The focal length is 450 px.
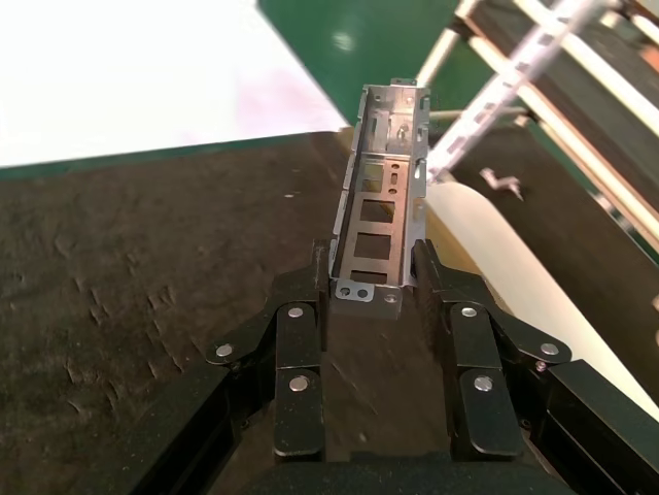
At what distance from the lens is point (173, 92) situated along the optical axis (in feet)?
1.726

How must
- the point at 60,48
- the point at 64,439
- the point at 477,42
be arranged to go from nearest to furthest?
1. the point at 64,439
2. the point at 60,48
3. the point at 477,42

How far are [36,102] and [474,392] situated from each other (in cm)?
48.1

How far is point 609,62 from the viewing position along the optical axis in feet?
3.284

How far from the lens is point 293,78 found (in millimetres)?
649

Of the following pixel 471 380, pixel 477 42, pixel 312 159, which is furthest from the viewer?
pixel 477 42

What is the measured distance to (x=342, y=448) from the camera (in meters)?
0.234

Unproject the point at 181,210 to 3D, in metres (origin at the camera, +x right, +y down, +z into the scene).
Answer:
(-0.091, -0.022, 0.280)

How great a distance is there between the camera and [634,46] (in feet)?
4.138

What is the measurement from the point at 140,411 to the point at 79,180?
0.141m

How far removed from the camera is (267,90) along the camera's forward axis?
60.9 cm

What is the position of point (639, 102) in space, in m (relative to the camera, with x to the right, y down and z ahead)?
(0.514, -0.240, 0.718)

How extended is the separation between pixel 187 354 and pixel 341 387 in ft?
0.283

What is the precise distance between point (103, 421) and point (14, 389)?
0.038 metres

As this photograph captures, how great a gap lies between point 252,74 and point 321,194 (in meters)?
0.343

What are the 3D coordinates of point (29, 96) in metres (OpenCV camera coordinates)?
(-0.278, -0.140, 0.425)

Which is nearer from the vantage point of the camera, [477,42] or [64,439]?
[64,439]

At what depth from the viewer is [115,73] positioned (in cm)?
49.5

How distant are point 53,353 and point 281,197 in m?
0.170

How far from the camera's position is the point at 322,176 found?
1.155 feet

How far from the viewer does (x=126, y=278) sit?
23.9 cm

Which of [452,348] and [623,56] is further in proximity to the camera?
[623,56]

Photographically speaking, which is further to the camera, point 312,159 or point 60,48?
point 60,48
